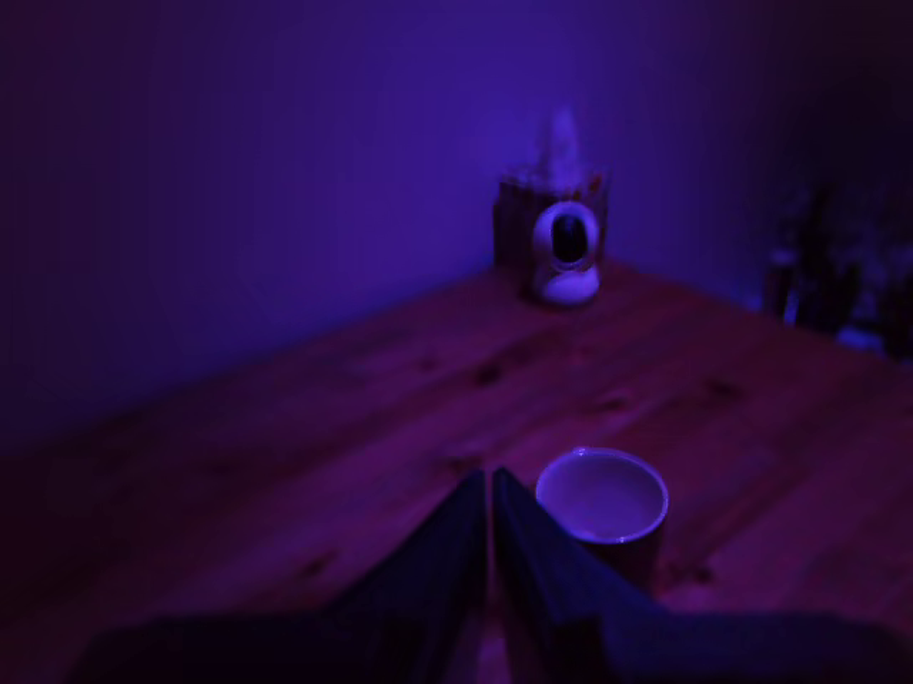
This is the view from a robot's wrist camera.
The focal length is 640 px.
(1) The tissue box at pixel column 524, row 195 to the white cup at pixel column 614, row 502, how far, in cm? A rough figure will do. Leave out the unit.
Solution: 49
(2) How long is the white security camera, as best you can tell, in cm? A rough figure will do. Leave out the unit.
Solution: 12
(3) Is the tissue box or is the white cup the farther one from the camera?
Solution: tissue box
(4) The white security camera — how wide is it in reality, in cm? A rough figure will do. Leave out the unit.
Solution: 8
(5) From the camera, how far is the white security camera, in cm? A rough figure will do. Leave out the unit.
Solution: 75
